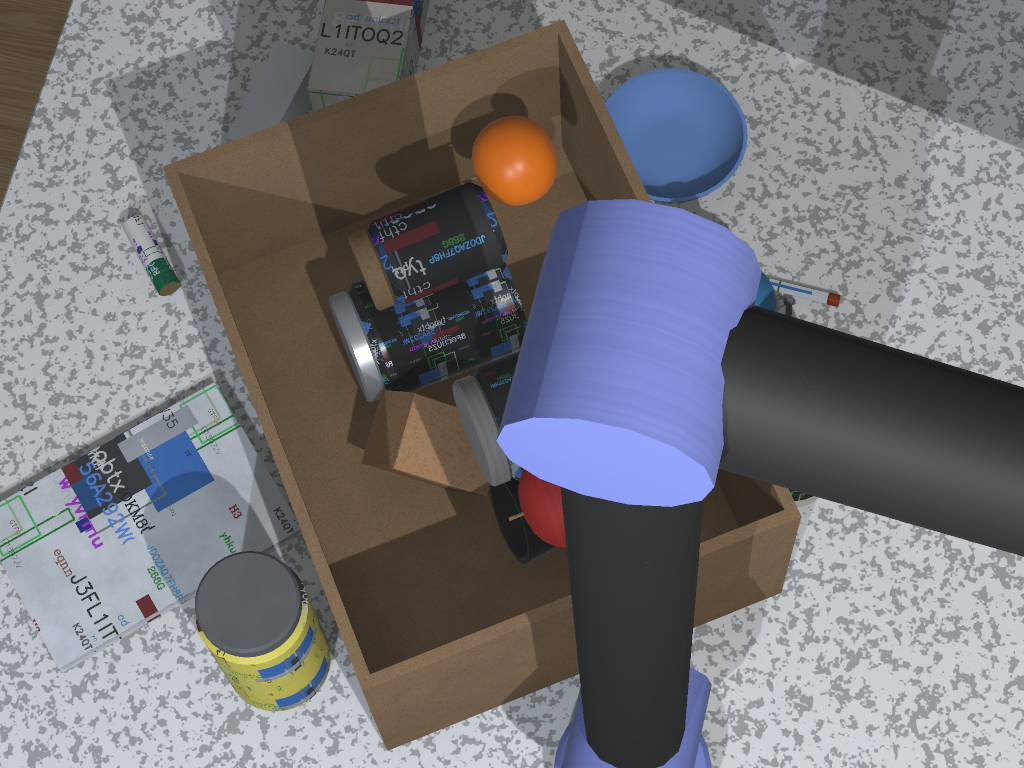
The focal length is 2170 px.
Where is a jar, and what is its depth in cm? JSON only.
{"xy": [429, 332], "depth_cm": 153.9}
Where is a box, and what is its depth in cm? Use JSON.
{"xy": [423, 443], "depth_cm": 150.4}
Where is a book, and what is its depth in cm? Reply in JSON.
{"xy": [138, 525], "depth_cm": 156.9}
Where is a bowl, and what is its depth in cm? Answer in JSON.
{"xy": [679, 132], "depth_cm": 168.2}
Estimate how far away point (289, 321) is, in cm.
163.6
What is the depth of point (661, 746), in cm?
128.4
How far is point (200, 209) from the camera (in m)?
1.556
